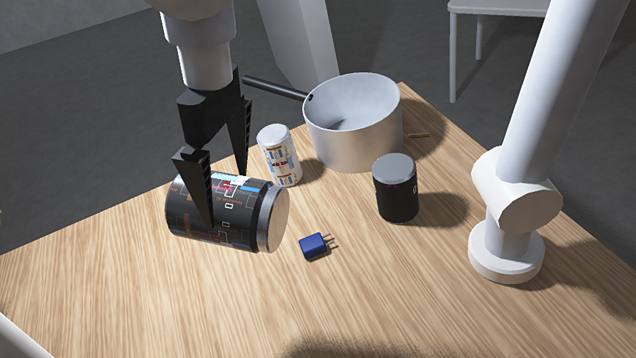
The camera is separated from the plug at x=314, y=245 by 739 mm.
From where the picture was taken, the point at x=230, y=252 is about 797 mm away.
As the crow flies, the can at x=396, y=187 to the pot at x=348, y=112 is 353 mm.
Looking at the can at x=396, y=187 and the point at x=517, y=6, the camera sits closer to the can at x=396, y=187.
